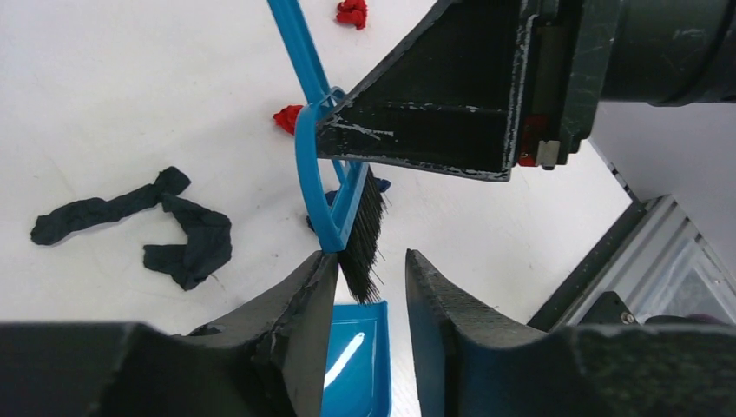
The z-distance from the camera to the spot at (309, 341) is 3.8 inches.
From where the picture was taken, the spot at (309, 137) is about 5.4 inches away.
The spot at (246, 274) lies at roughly 12.9 inches from the camera.
